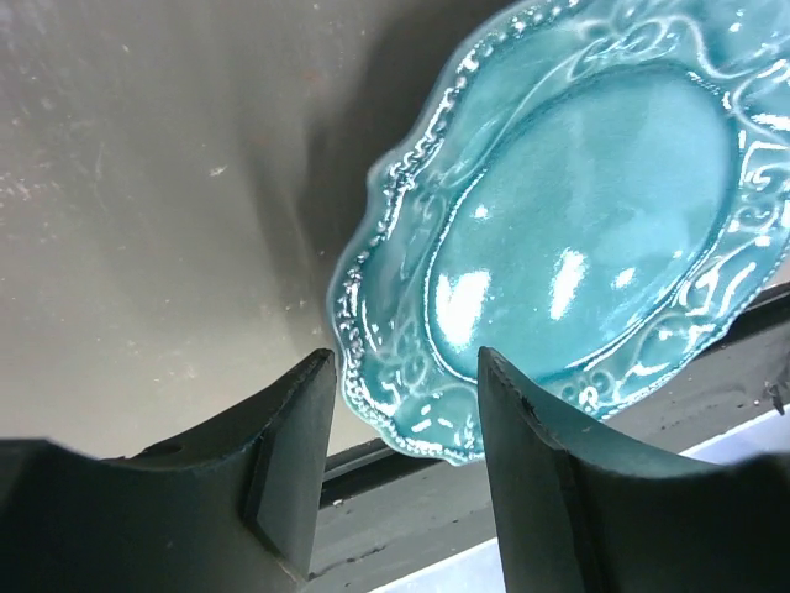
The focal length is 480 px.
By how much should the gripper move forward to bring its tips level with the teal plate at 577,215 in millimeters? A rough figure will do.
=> 50
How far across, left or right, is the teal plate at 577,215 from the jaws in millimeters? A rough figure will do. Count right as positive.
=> 60
